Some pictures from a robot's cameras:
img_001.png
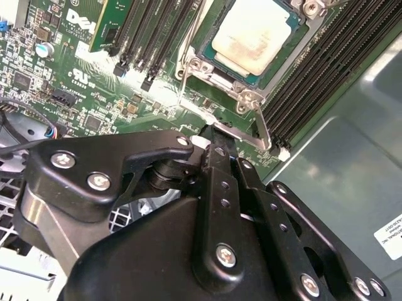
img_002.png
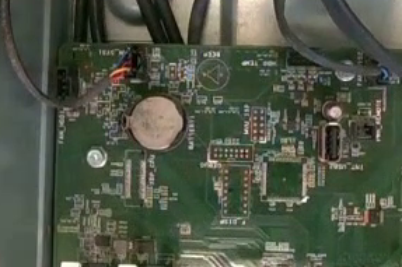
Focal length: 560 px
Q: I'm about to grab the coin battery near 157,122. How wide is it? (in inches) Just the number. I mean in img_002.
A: 0.8
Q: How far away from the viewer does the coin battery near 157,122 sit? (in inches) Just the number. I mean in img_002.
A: 8.1
